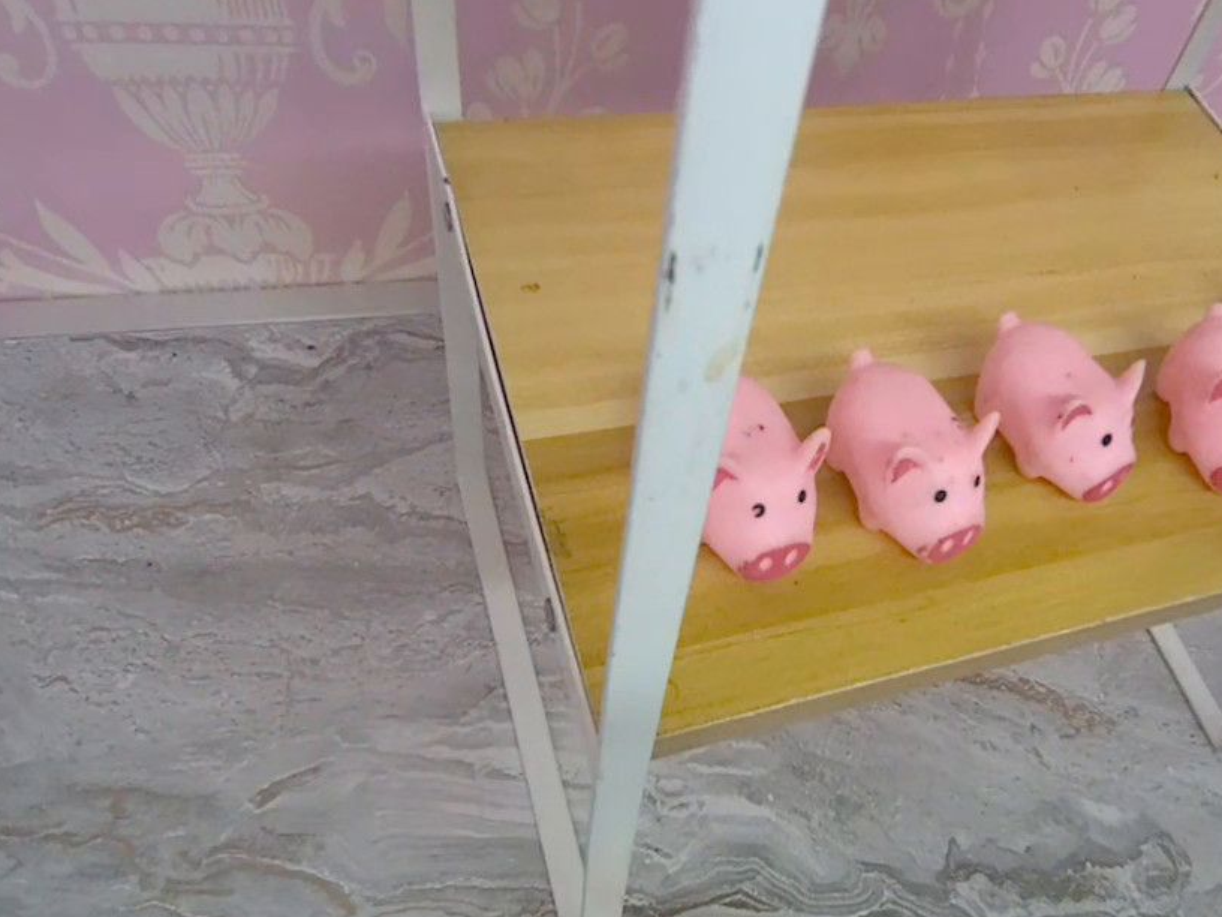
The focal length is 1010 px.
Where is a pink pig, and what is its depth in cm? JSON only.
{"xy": [1062, 409], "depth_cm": 25.4}
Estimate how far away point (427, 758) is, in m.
0.367
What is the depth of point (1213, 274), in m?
0.335
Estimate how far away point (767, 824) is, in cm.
37.9
